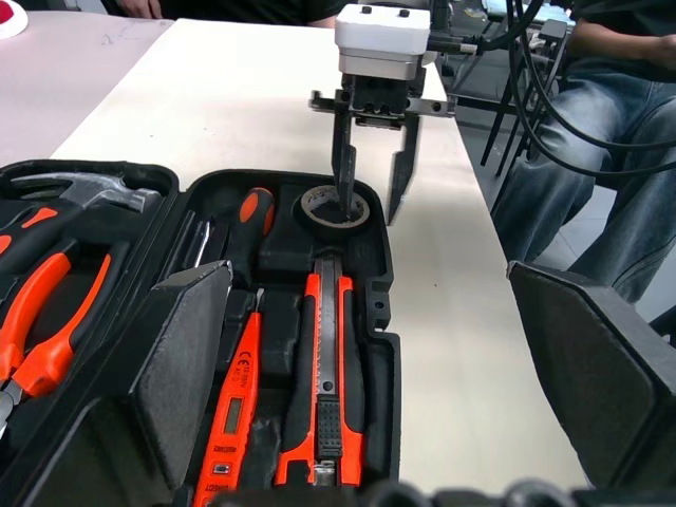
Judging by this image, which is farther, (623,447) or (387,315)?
(387,315)

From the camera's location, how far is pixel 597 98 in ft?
2.934

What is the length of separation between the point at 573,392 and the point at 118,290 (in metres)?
0.219

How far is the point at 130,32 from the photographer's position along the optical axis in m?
0.581

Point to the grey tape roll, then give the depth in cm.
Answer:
[318,206], 30.5 cm

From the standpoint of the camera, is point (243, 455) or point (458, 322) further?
point (458, 322)

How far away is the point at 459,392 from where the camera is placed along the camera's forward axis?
0.226 m

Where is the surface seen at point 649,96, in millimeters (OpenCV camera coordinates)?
(675, -340, 890)

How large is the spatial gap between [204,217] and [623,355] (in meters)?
0.268

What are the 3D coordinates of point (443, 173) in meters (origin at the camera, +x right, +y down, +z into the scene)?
(0.098, -0.074, 0.385)

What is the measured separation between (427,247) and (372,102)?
0.116 metres

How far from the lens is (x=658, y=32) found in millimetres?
879

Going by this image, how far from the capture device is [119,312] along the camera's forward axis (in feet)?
0.703

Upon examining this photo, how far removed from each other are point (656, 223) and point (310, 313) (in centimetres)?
91.9

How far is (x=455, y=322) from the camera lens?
26.0cm

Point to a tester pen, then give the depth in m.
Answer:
(238, 392), 0.199 m

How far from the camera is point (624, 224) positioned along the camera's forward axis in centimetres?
87.2

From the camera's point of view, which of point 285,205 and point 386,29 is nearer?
point 386,29

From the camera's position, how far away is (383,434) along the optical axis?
0.190 metres

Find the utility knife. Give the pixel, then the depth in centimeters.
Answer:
(329,360), 21.6 centimeters
